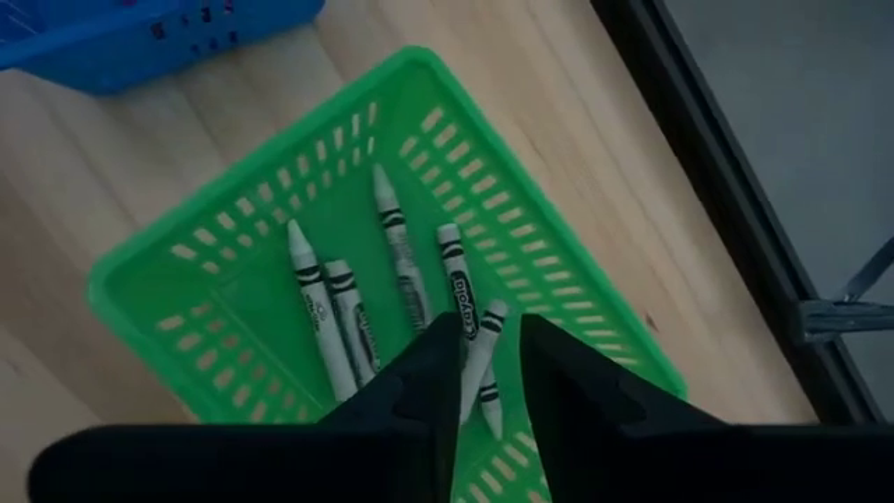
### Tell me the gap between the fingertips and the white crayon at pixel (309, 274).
8.5 centimeters

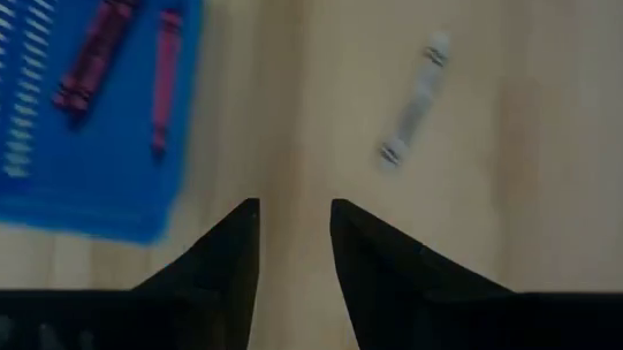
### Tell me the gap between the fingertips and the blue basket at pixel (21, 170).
18.2 centimeters

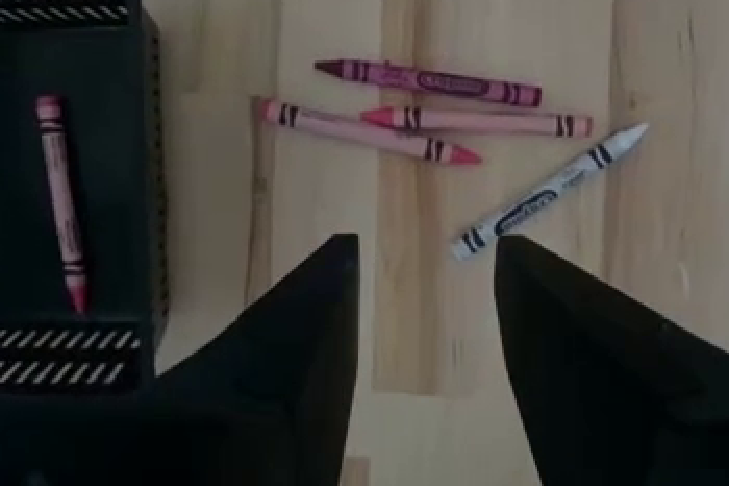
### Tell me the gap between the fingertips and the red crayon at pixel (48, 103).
22.6 centimeters

